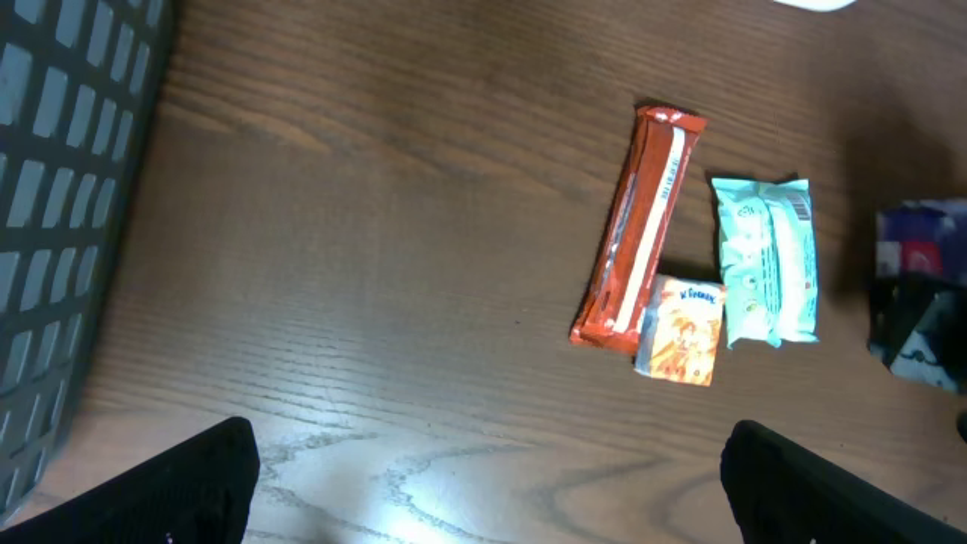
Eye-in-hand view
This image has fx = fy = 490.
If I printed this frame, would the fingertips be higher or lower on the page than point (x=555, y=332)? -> Lower.
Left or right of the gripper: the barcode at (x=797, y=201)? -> Right.
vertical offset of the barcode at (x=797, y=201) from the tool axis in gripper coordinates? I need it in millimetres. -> 32 millimeters down.
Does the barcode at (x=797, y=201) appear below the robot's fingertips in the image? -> No.
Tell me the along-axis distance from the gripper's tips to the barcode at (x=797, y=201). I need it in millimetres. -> 255 millimeters.
